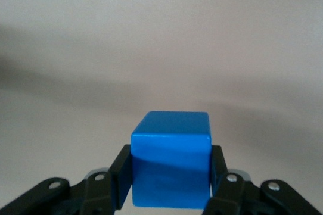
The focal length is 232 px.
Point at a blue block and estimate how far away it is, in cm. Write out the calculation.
Pixel: (171, 168)
Opposite edges: (132, 160), (210, 160)
Size in pixels = 210 − 132 = 78 px
Physical size ≈ 4.7 cm
Distance from the camera = focal length × physical size ÷ size in pixels = 232 × 4.7 ÷ 78 = 14.0 cm
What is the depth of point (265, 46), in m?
0.328
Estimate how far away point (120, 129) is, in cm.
36.7
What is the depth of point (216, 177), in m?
0.120
